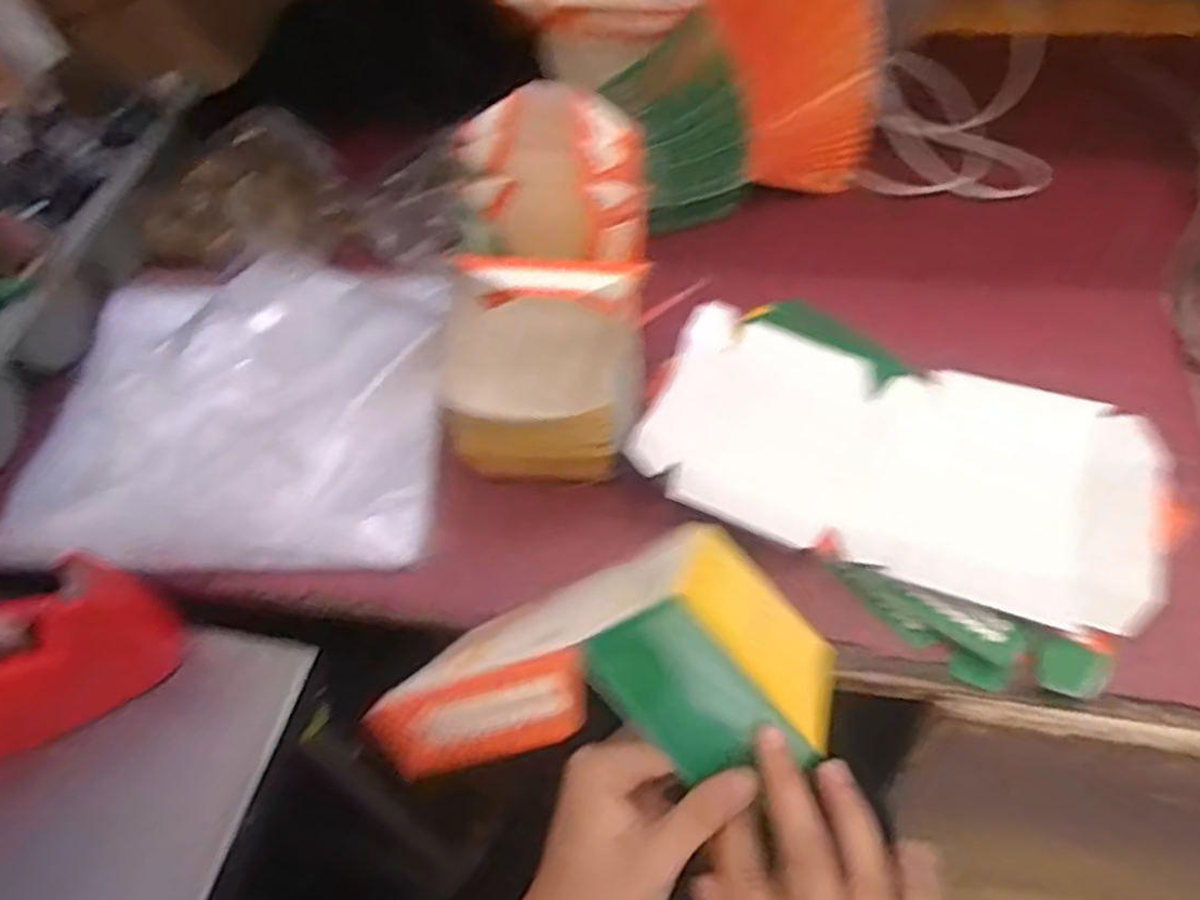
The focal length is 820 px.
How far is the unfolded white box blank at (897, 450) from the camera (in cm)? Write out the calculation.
Opposite edges: (637, 423), (1166, 586)
Real span ≈ 36.9 cm
Apparent span = sqrt((1166 - 637)^2 + (586 - 423)^2) = 554 px
Distance from the camera = focal length * real span / apparent span = 820 * 36.9 / 554 = 54.6 cm
